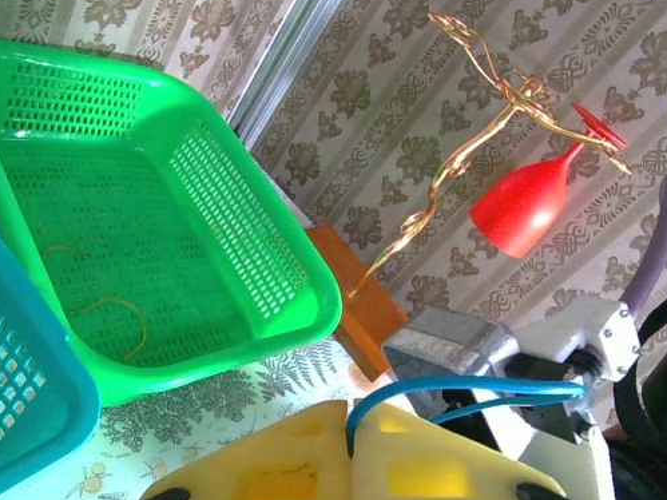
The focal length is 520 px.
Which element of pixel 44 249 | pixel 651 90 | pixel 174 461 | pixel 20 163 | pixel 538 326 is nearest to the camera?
pixel 538 326

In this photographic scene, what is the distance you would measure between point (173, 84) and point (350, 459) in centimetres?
59.8

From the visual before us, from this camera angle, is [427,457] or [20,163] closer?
[427,457]

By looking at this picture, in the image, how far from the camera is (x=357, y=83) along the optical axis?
2.405ft

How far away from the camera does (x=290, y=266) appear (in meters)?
0.530

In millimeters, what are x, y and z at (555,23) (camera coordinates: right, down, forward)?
(255, -260, 583)

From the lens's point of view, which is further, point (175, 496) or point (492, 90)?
point (492, 90)

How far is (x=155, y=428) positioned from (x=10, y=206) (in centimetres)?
19.8

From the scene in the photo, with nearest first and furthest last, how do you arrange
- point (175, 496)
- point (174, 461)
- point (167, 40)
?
1. point (175, 496)
2. point (174, 461)
3. point (167, 40)

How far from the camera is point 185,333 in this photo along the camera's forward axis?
19.25 inches

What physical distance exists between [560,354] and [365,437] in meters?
0.091

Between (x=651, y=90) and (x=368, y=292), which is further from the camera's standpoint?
(x=368, y=292)

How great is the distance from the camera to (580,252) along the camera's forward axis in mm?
625

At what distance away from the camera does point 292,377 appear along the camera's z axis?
531 mm

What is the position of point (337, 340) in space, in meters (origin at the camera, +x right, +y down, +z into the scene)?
(0.005, 0.105, 0.608)

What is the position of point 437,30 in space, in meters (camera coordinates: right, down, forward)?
(0.134, -0.281, 0.655)

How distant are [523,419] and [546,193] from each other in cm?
47.4

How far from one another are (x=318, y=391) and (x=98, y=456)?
0.222m

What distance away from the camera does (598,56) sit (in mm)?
568

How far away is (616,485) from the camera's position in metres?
0.187

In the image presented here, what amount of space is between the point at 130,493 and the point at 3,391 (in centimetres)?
11.8

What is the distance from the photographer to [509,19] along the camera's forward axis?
1.994 ft

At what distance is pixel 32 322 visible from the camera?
1.004 ft
